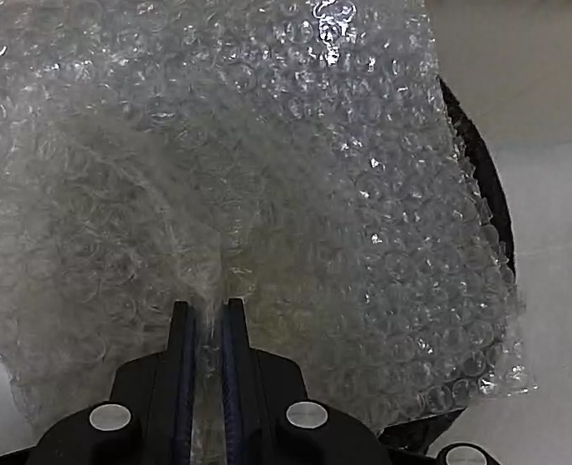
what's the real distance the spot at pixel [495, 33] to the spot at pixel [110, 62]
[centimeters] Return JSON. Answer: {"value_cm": 37.0}
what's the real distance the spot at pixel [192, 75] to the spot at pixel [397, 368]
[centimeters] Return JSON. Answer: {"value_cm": 10.3}
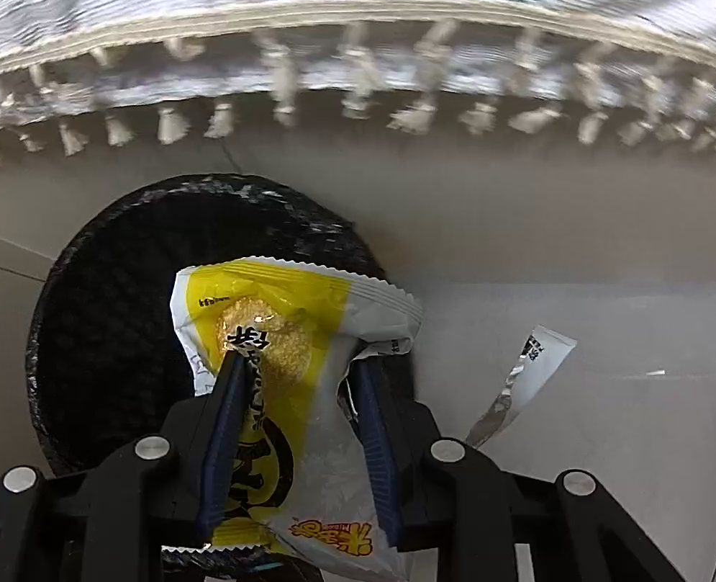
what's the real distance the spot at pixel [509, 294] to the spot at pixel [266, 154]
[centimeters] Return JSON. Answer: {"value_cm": 74.6}
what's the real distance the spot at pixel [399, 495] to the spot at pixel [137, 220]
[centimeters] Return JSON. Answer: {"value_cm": 29.6}
